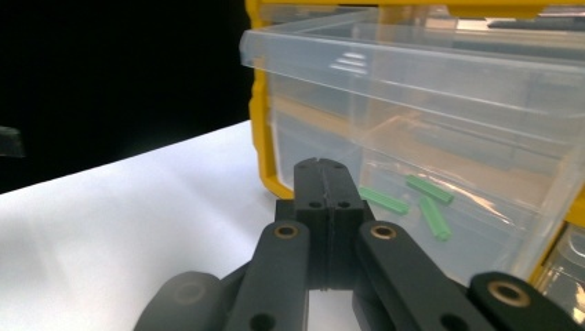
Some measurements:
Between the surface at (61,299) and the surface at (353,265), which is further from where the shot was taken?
The surface at (61,299).

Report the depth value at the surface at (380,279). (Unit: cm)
6.2 centimeters.

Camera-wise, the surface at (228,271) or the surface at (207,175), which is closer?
The surface at (228,271).

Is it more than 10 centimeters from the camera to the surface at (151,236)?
Yep.

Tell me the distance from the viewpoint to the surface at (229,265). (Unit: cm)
26.4 centimeters.

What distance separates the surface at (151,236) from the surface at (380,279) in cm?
28.9 centimeters.

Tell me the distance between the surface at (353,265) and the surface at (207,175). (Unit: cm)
33.8 centimeters.

